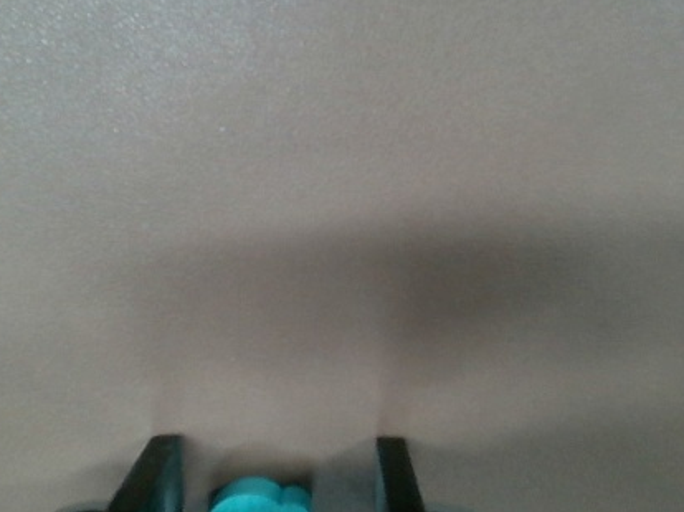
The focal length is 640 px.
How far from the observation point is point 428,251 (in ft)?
0.484

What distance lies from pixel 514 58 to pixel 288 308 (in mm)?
76

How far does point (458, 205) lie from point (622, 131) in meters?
0.040

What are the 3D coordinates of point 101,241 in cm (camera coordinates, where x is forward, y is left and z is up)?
(14.6, 5.6, 0.3)

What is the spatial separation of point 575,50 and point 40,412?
0.493 ft

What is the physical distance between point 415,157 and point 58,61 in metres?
0.082

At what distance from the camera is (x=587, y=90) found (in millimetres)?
142

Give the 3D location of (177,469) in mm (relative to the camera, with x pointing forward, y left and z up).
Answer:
(151, 39, -51)

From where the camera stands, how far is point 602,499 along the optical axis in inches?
6.27

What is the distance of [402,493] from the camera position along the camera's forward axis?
13.0 cm

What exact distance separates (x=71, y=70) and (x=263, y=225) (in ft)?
0.180

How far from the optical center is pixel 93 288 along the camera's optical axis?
148mm

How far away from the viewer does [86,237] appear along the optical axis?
0.478 feet

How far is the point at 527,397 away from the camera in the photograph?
0.505 feet

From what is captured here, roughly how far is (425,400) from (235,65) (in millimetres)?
89

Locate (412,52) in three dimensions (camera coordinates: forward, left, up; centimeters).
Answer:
(14.0, -1.5, 4.5)

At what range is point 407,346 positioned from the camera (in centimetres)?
15.1

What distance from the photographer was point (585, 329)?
0.497ft
